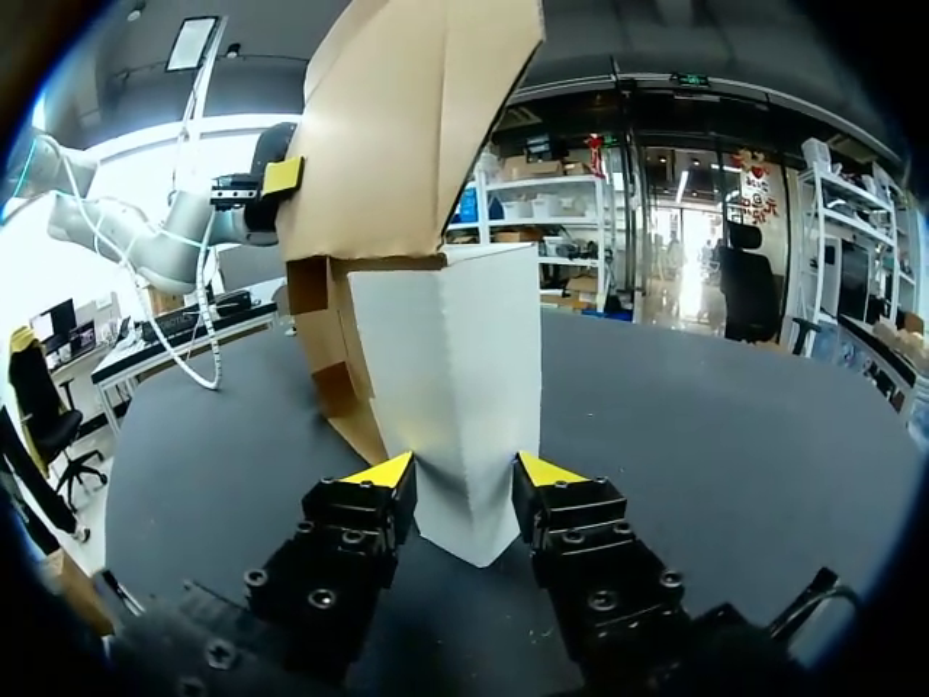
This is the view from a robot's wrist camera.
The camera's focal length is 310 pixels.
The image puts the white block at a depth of 78 mm.
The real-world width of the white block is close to 61 mm.
